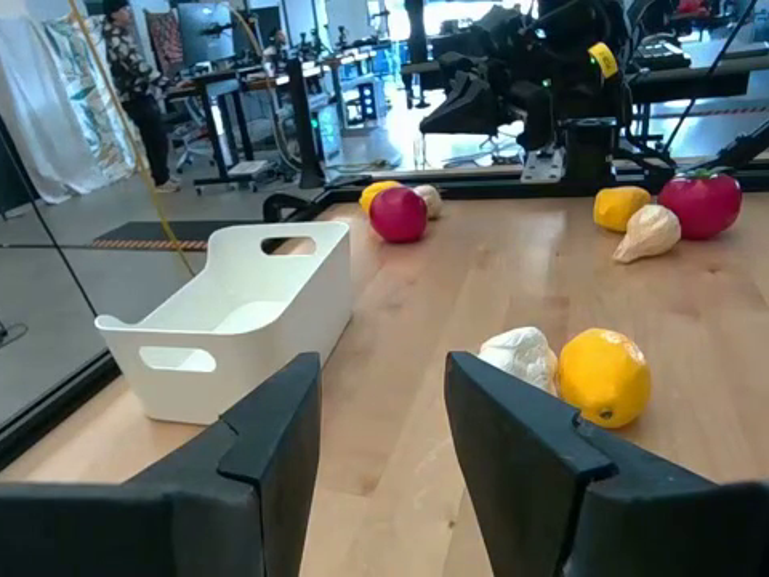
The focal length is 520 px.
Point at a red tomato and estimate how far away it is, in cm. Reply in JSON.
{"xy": [700, 194], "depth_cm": 48.6}
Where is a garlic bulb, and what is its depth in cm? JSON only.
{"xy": [654, 229], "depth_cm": 47.2}
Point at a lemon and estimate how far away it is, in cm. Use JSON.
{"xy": [601, 366], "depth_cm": 29.5}
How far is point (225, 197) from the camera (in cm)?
437.2
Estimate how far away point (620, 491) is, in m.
0.055
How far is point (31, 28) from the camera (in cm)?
463.9
